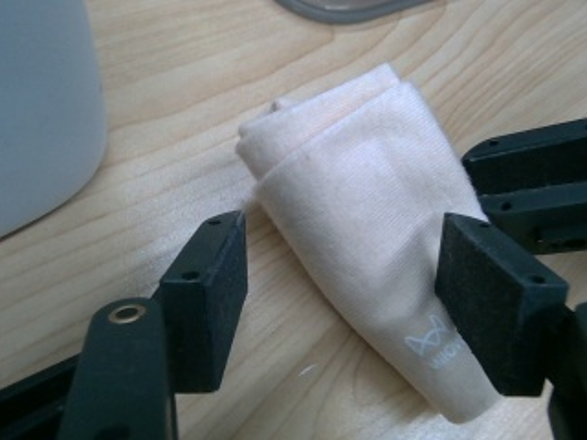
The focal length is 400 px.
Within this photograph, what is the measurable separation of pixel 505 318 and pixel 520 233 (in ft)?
0.148

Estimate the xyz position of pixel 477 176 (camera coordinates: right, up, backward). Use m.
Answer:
(0.062, 0.014, -0.132)

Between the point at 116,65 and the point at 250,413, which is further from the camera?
the point at 116,65

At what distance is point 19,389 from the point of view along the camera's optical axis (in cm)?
6.2

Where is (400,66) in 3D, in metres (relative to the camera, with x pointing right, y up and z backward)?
(0.050, 0.071, -0.183)

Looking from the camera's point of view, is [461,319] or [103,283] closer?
[461,319]

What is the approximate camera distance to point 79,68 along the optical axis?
8.9 cm

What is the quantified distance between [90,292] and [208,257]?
0.166 ft

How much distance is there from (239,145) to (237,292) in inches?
1.38

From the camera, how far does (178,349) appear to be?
7.1 centimetres

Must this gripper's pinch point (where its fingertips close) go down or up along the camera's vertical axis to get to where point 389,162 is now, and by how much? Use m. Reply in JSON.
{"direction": "up", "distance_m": 0.022}

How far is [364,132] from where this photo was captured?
0.096 m

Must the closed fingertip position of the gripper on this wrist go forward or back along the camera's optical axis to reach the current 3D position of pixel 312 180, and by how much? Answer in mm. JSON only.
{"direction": "back", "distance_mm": 19}

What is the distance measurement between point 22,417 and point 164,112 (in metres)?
0.105

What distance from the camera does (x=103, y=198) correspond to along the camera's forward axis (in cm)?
12.2

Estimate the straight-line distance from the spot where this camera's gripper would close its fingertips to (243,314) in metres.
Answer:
0.033

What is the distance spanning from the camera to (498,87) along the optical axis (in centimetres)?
19.2

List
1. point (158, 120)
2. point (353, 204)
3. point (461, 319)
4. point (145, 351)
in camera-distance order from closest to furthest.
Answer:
point (145, 351), point (461, 319), point (353, 204), point (158, 120)

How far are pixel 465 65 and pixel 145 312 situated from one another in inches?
7.60

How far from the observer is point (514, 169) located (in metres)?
0.125

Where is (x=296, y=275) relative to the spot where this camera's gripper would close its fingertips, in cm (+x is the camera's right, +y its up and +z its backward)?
(-1.2, -1.0, -1.0)

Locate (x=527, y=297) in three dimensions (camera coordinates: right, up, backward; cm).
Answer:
(3.8, -1.3, -6.3)

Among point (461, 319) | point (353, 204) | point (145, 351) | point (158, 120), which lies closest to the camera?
point (145, 351)

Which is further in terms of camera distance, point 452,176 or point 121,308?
point 452,176

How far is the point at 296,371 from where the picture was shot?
4.31 inches

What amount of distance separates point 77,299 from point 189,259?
0.049 meters

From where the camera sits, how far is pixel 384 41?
0.190 metres
